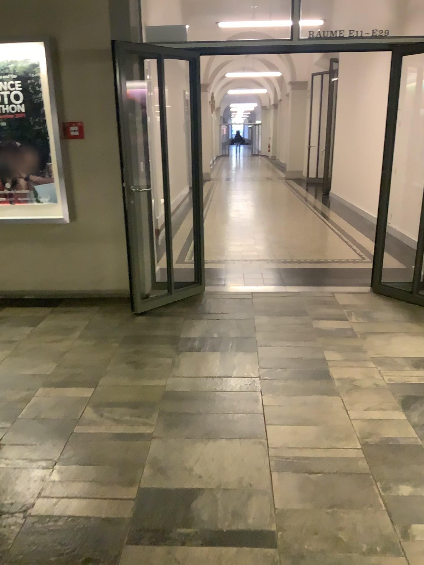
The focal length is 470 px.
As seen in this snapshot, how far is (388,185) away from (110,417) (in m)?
3.08

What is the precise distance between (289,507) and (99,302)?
112 inches

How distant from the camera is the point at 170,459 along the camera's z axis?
2.22m

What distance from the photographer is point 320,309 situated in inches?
159

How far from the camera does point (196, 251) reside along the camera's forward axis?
4438 millimetres

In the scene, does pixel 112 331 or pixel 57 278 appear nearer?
pixel 112 331

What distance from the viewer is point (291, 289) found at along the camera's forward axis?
452 cm

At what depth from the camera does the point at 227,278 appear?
4812 mm

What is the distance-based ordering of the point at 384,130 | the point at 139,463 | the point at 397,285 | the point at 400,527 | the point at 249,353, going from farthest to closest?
the point at 397,285
the point at 384,130
the point at 249,353
the point at 139,463
the point at 400,527

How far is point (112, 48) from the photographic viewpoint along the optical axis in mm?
3852

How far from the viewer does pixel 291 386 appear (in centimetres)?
284

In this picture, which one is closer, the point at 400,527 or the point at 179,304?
the point at 400,527

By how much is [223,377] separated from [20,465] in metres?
1.26

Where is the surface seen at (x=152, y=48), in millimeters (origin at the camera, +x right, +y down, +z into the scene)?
(-498, -1934, 3992)

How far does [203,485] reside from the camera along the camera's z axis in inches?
80.8

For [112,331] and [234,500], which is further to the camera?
[112,331]

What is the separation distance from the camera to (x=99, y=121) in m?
4.00

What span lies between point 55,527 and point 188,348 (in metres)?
1.64

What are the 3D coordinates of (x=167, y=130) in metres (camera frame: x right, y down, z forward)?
(-0.41, -1.37, 4.41)

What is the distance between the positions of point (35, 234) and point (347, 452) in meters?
3.31

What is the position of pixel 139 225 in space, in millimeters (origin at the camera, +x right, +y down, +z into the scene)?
(-659, -469, 4305)

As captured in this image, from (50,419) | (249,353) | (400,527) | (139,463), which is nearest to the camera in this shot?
(400,527)

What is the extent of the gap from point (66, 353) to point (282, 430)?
1671mm
